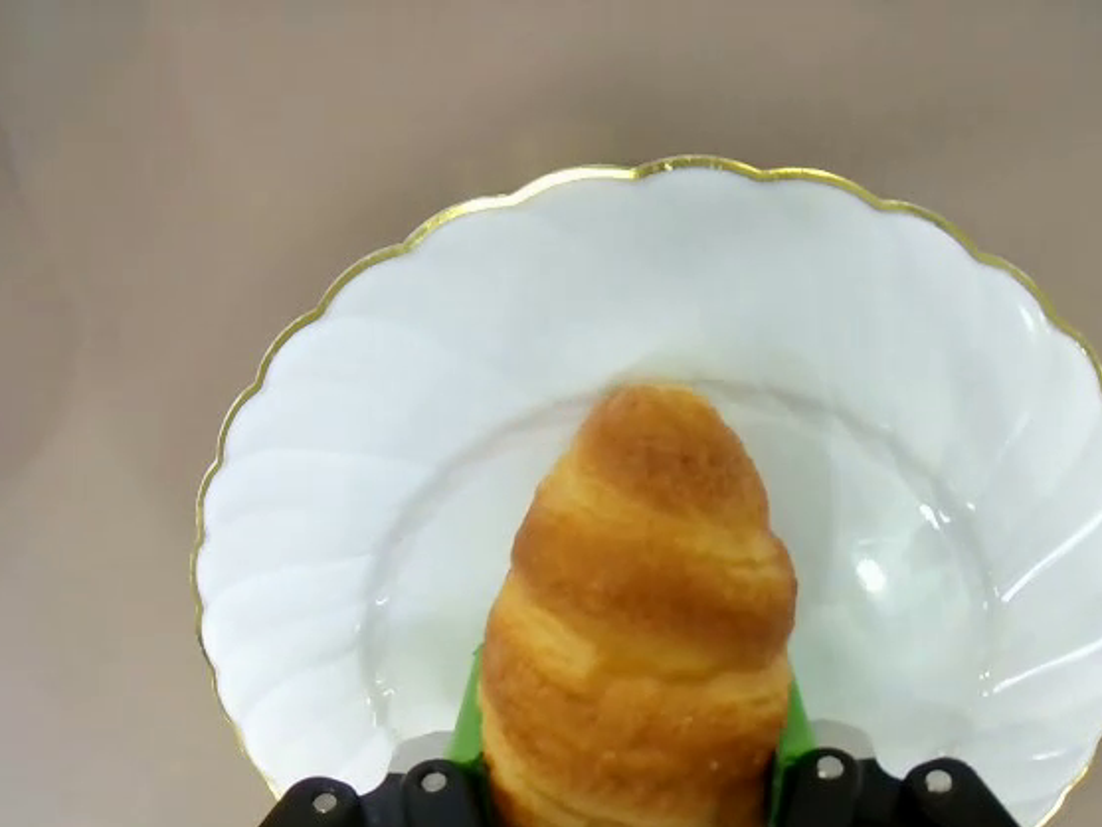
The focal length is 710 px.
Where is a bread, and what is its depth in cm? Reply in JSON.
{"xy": [638, 655], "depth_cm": 9.9}
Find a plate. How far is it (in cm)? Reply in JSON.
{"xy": [954, 396], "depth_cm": 11.1}
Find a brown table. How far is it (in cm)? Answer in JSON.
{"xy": [103, 238], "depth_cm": 12.3}
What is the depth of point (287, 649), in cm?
14.8
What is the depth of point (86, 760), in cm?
20.0
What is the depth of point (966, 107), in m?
0.10
